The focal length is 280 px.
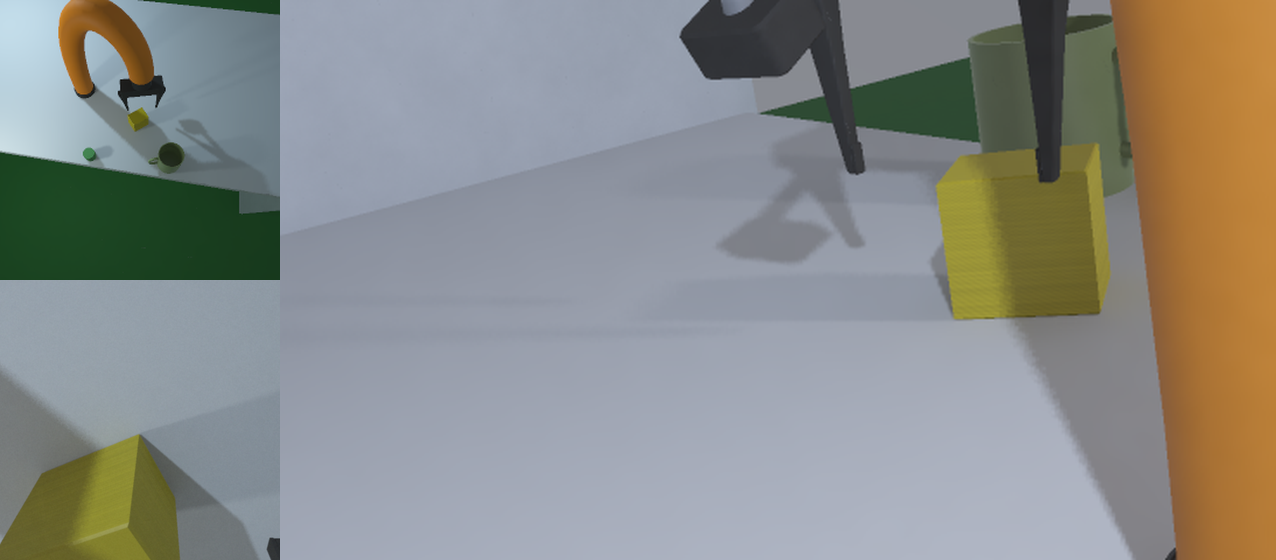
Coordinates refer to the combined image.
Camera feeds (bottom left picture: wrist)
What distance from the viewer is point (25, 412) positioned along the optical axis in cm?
15.9

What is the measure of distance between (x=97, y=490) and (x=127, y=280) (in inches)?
3.78

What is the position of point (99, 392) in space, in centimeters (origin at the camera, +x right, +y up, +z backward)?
(-2.1, 1.4, -15.2)

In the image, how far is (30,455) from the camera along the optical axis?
6.79 inches

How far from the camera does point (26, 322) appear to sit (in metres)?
0.137

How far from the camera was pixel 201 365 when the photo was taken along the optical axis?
0.141m

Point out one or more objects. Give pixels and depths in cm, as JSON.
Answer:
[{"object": "block", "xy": [96, 515], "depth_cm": 11.5}]

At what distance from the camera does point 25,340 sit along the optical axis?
141 mm

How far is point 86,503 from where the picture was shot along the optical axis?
12.6 centimetres

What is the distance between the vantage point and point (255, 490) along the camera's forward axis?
176 millimetres

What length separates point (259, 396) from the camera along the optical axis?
0.147 m

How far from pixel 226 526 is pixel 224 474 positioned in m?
0.045

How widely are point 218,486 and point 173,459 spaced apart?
1.41 inches

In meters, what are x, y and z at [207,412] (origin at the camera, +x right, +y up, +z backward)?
(0.037, 0.004, -0.153)
